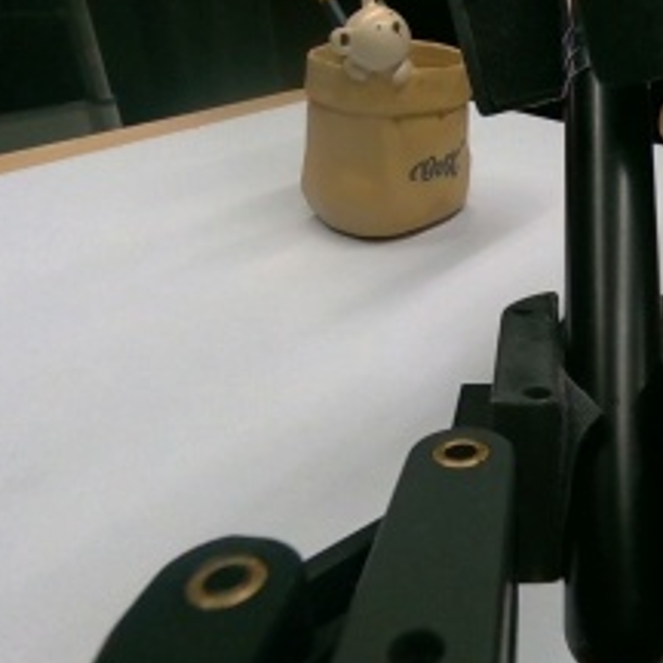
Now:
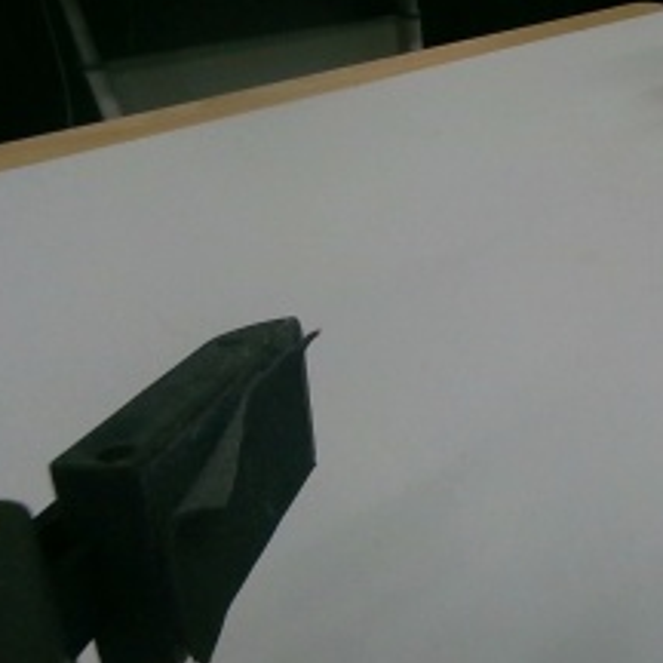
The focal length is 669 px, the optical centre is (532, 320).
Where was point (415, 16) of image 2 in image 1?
[110, 102]
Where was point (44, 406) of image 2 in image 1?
out of view
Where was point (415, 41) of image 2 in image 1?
[115, 128]
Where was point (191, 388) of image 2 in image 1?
on the gripper
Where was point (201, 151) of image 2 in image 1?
out of view
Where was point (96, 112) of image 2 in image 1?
out of view
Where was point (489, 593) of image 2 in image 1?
out of view
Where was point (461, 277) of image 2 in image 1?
out of view
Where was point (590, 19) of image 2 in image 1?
[233, 111]
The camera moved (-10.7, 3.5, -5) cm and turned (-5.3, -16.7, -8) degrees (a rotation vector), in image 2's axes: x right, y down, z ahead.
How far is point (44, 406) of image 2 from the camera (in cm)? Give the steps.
Match in image 1: out of view, so can't triangulate
Depth ≈ 20.3 cm
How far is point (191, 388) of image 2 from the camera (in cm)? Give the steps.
Match in image 1: it moves with the camera, so can't triangulate
Depth ≈ 7.3 cm
